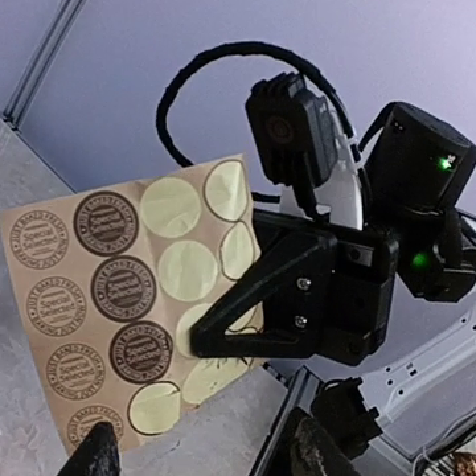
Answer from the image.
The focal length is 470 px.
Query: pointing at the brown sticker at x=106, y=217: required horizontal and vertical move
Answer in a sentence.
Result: Shift it 0.039 m to the left and 0.001 m up.
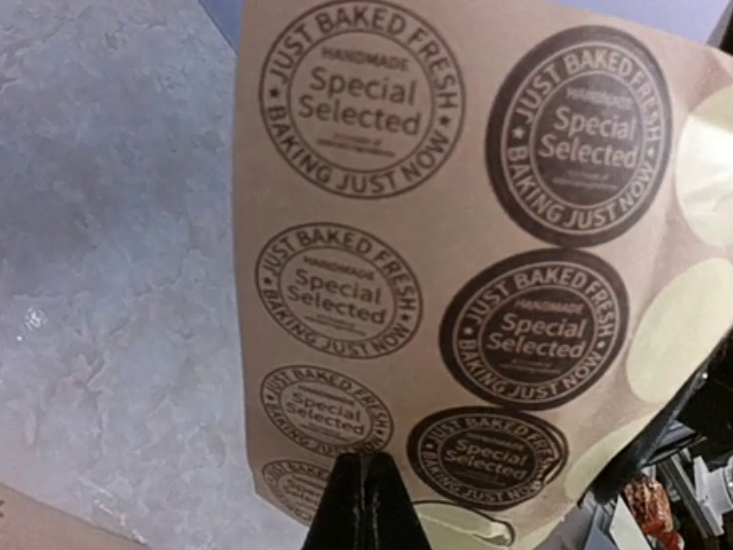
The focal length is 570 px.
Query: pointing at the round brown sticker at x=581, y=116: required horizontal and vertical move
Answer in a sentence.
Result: Shift it 0.026 m to the right and 0.067 m up.
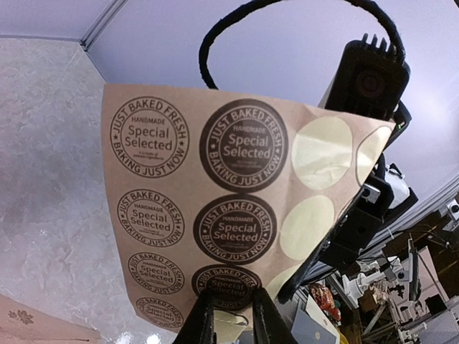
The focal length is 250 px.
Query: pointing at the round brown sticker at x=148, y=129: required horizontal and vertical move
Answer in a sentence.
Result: Shift it 0.025 m to the left and 0.067 m up.
